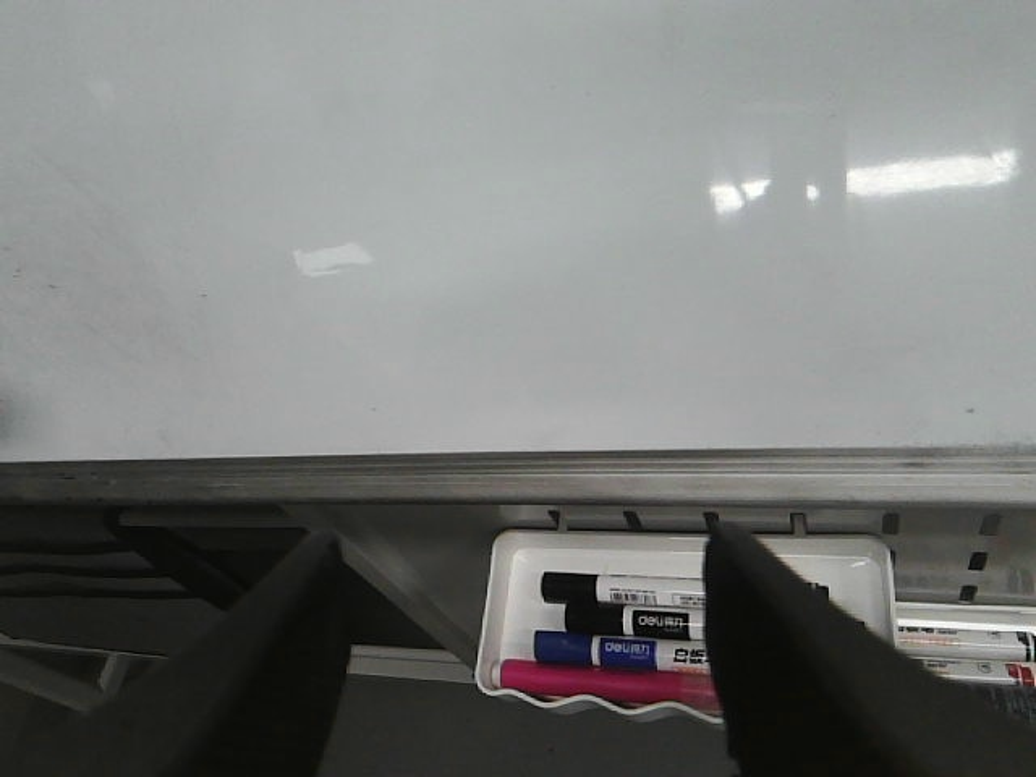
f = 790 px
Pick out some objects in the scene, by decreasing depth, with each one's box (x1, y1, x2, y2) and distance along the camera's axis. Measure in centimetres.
1. white marker: [541, 571, 706, 609], 43.5 cm
2. white marker: [897, 626, 1036, 662], 42.7 cm
3. black marker: [565, 602, 704, 641], 42.3 cm
4. blue marker: [534, 631, 709, 673], 41.9 cm
5. red marker: [494, 659, 720, 714], 41.1 cm
6. white plastic tray: [474, 531, 895, 724], 39.1 cm
7. whiteboard: [0, 0, 1036, 461], 30.3 cm

